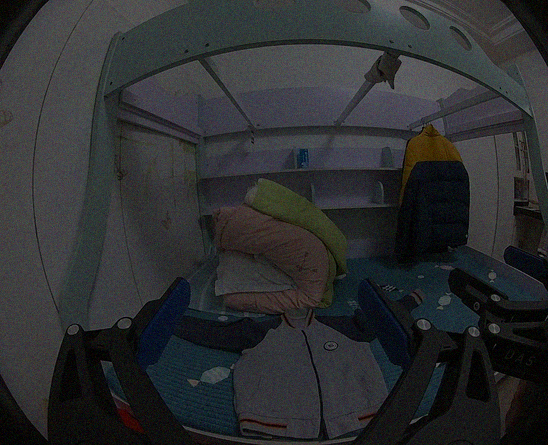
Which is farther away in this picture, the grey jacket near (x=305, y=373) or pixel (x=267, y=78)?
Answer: pixel (x=267, y=78)
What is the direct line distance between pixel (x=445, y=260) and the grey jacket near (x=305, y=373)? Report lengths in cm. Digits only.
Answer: 122.1
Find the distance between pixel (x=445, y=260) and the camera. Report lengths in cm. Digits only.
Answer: 105.7
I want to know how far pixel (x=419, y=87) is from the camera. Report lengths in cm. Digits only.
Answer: 110.9
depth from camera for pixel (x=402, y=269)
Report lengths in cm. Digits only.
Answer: 110.5
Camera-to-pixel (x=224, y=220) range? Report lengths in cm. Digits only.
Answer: 91.6
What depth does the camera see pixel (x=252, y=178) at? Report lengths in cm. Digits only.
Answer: 135.2
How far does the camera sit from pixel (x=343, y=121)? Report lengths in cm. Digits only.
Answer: 122.5
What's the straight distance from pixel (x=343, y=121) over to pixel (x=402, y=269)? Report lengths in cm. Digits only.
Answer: 101.9
